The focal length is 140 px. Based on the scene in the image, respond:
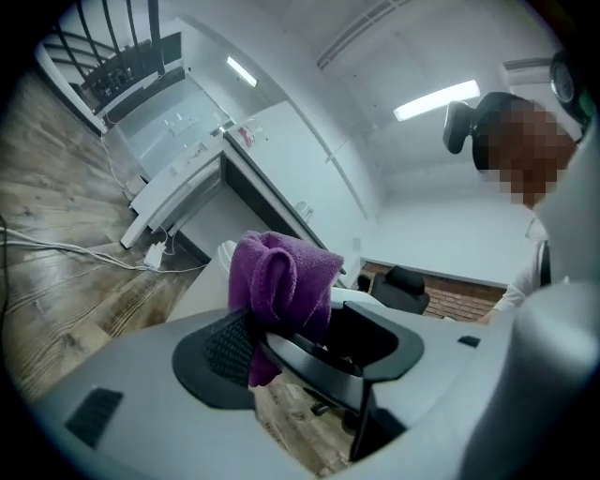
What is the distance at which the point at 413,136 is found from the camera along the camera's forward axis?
1712mm

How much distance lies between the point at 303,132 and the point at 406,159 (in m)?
1.982

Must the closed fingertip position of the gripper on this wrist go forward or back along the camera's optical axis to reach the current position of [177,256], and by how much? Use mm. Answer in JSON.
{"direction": "forward", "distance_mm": 777}

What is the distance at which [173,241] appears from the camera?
1034 mm

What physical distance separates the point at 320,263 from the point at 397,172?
10.787 feet

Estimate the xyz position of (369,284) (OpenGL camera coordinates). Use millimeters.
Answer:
(437, -306, -815)

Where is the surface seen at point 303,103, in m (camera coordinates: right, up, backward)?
(0.044, 1.937, -1.627)

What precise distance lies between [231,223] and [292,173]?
0.919 meters

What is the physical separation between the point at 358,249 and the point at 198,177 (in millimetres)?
2314

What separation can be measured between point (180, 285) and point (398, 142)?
340.3 cm

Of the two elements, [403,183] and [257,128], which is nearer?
[257,128]

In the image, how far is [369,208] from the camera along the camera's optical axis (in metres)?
2.460

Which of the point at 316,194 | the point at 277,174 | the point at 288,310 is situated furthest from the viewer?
the point at 316,194

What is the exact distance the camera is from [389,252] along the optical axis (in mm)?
1902

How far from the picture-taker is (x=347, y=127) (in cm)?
208.0

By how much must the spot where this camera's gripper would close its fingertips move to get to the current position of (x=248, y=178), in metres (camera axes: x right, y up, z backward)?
(-0.276, 0.354, -0.579)

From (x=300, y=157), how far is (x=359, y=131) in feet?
5.115

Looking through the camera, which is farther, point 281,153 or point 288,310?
point 281,153

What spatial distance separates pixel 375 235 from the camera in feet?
7.610

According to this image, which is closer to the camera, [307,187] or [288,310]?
[288,310]

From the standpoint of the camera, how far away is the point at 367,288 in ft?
2.802

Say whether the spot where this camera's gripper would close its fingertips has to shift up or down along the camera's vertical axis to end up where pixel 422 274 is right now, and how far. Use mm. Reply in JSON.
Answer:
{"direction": "down", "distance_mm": 424}

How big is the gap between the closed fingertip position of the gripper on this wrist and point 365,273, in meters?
2.281

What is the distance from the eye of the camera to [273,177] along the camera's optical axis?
1.525 m

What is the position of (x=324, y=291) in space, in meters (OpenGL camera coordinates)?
(0.014, -0.031, -0.075)

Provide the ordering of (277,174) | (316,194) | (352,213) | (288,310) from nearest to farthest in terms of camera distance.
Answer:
(288,310), (277,174), (316,194), (352,213)

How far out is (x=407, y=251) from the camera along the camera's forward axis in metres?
1.701
